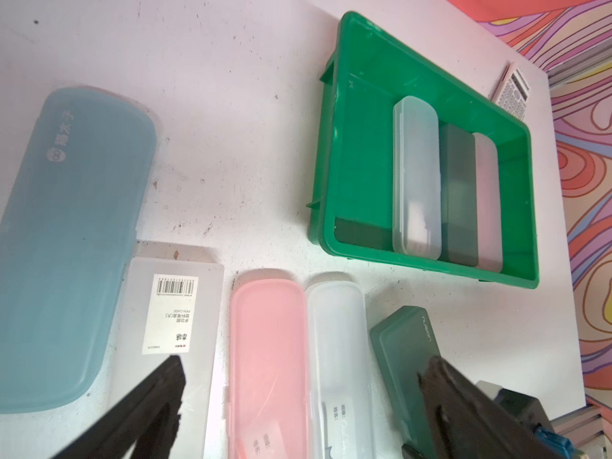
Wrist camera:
1. Estimate the camera's range to the green storage box at (x=363, y=119). [centimetres] Format: JSON
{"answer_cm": 34.0}
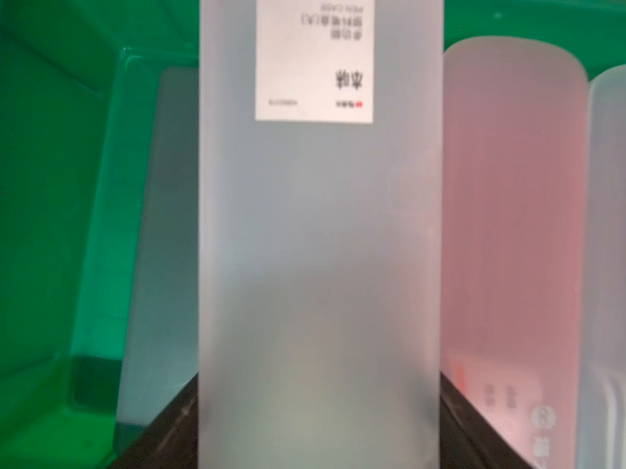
2. Estimate the camera's range to the pink case at (x=510, y=223). [centimetres] Format: JSON
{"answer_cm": 12.2}
